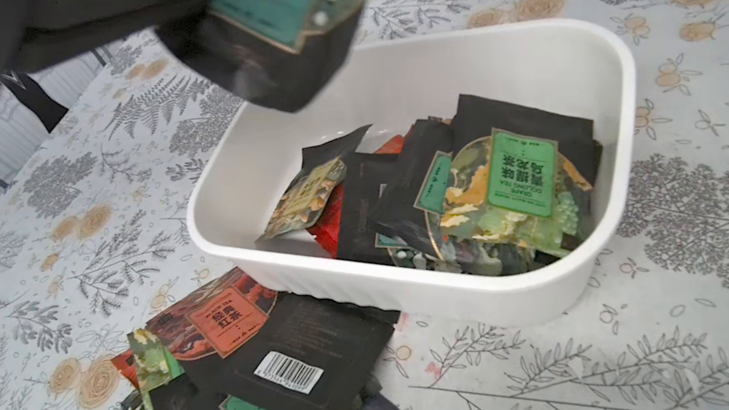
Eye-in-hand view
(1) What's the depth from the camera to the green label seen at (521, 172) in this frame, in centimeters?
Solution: 24.5cm.
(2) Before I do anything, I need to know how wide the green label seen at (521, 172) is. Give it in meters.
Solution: 0.036m.
